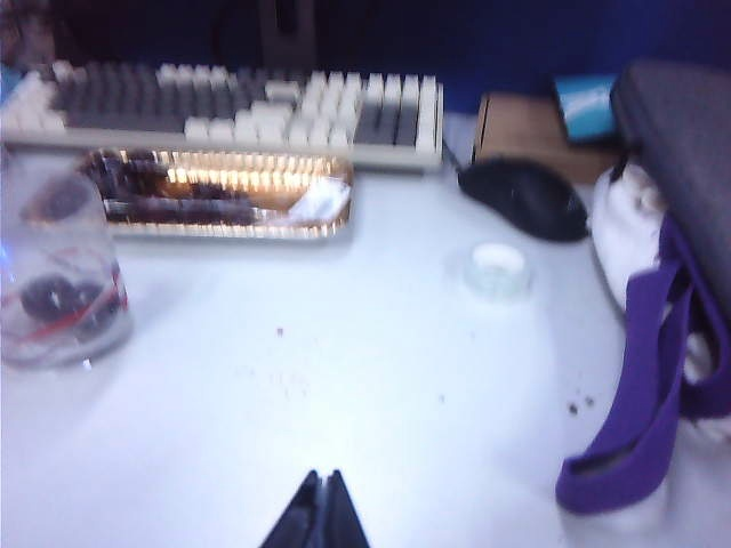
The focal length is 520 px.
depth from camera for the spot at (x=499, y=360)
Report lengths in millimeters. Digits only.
307
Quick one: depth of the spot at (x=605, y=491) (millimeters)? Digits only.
218
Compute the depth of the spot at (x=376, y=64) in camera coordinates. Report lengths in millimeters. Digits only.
624
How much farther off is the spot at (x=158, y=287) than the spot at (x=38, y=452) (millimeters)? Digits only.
105
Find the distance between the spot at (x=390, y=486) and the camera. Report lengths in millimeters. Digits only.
240
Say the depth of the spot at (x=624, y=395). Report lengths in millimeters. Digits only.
254
